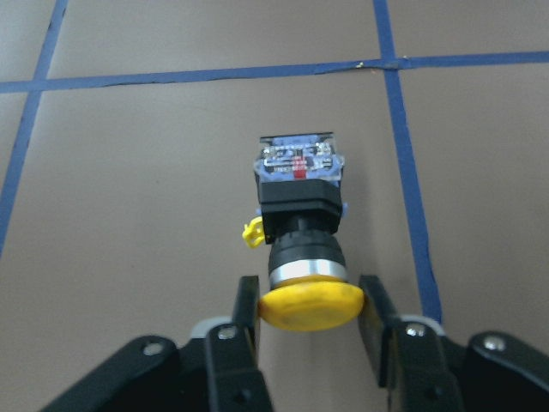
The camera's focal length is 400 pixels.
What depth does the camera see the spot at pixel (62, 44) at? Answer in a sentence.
The photo places the spot at pixel (62, 44) at a depth of 292 mm.

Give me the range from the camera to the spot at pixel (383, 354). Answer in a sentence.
The spot at pixel (383, 354) appears at a camera distance of 118 mm.

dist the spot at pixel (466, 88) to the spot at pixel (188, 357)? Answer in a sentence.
The spot at pixel (466, 88) and the spot at pixel (188, 357) are 237 mm apart.

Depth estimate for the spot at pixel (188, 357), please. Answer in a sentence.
The spot at pixel (188, 357) appears at a camera distance of 108 mm.

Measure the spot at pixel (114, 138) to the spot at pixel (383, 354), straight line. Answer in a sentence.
The actual distance between the spot at pixel (114, 138) and the spot at pixel (383, 354) is close to 212 mm.

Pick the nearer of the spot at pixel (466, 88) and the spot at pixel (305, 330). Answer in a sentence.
Between the spot at pixel (466, 88) and the spot at pixel (305, 330), the lens is nearest to the spot at pixel (305, 330).

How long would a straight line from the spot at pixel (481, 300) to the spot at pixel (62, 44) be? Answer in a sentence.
A string stretched from the spot at pixel (481, 300) to the spot at pixel (62, 44) would measure 322 mm.

